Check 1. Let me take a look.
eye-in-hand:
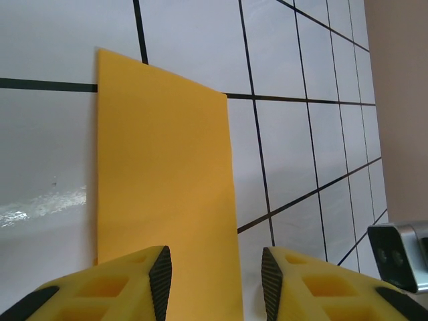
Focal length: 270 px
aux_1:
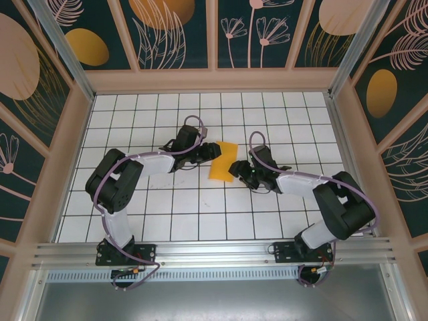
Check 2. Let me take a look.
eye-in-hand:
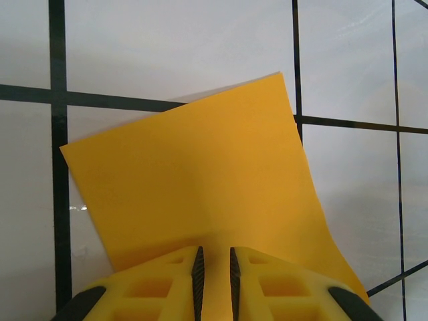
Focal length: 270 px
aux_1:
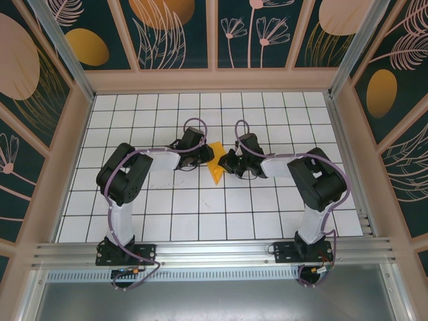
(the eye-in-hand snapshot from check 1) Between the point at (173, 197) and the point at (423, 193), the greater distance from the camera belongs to the point at (423, 193).
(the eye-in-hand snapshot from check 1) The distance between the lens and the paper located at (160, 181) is 15.1 centimetres.
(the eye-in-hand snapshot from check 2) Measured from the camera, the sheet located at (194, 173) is 9.6 centimetres away.
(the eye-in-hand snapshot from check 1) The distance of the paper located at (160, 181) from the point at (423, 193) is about 58.1 centimetres.
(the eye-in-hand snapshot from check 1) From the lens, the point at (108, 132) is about 13.1 centimetres away.
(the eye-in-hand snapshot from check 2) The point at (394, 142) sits 17.6 centimetres from the camera.
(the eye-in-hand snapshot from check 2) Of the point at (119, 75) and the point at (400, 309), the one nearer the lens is the point at (119, 75).
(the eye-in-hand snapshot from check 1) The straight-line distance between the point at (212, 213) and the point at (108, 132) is 8.6 centimetres.
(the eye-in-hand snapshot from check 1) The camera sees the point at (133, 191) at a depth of 13.9 centimetres.
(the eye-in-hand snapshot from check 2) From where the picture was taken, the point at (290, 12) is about 12.5 centimetres away.
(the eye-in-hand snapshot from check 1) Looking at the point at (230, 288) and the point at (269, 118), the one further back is the point at (269, 118).
